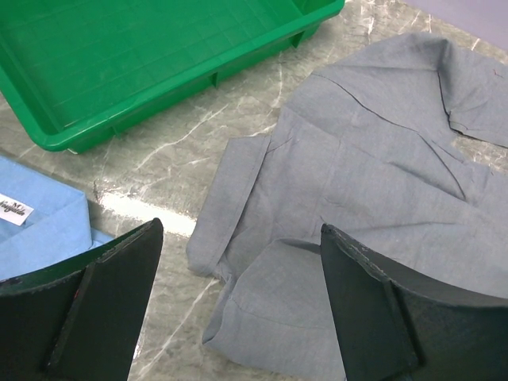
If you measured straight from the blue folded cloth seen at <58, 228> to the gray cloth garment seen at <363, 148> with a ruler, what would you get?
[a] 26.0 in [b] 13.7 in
b

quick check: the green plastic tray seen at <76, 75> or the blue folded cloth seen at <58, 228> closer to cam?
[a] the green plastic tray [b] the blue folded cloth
b

